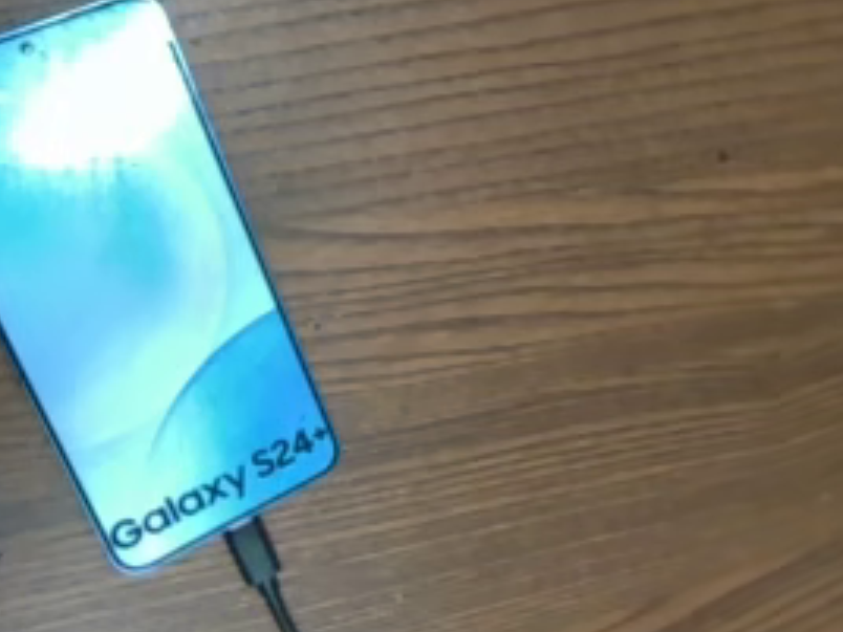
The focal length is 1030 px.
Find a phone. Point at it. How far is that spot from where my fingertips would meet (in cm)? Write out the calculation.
Where the fingertips would meet: at (470, 590), depth ≈ 9.5 cm
Phone: at (55, 130), depth ≈ 27.9 cm
Ahead = object depth − fingertip depth = 27.9 − 9.5 = 18.4 cm
Right of the fingertips ≈ -11.6 cm
Down from the fingertips ≈ -6.1 cm
Distance = √(ahead² + right² + down²) = √(18.4² + (-11.6)² + (-6.1)²) = 22.6 cm
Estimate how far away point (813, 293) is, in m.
0.421
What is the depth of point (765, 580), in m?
0.428
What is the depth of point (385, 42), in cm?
32.7
